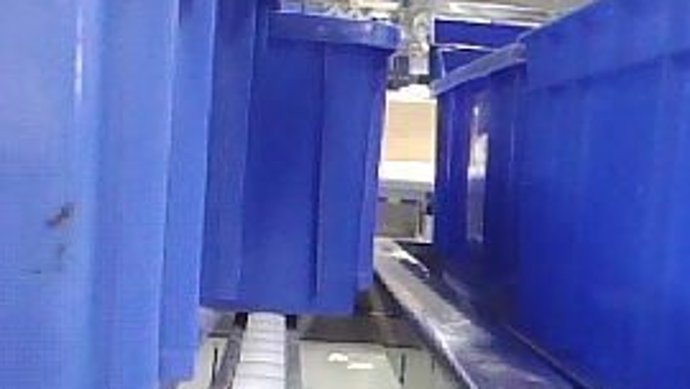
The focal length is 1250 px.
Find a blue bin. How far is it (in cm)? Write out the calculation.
Pixel: (287, 252)
Endpoints: (281, 310), (316, 15)
Size in the image = sqrt((316 - 281)^2 + (310 - 15)^2) = 297 px
True size ≈ 18.9 cm
Depth = focal length * true size / size in the image = 1250 * 18.9 / 297 = 79.5 cm
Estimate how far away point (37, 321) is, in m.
0.266
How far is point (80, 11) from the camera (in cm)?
25.5
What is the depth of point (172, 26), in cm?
31.2
